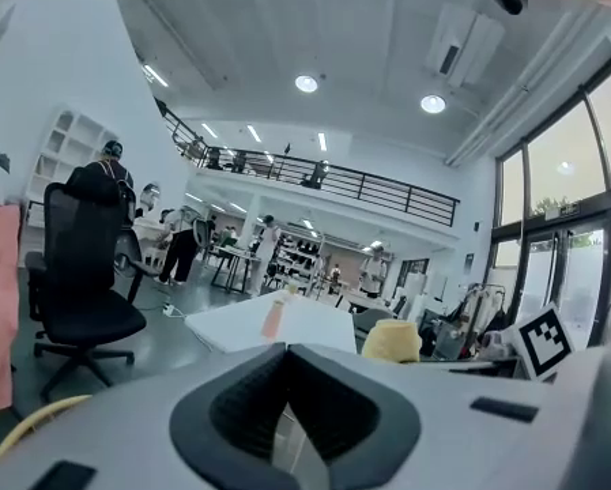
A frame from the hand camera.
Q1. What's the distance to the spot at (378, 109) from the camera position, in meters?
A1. 5.130 meters or so.

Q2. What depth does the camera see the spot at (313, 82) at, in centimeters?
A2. The spot at (313, 82) sits about 411.1 centimeters away.

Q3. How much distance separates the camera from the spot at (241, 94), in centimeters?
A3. Its depth is about 525.0 centimeters.

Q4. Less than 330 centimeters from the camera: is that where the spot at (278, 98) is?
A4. No

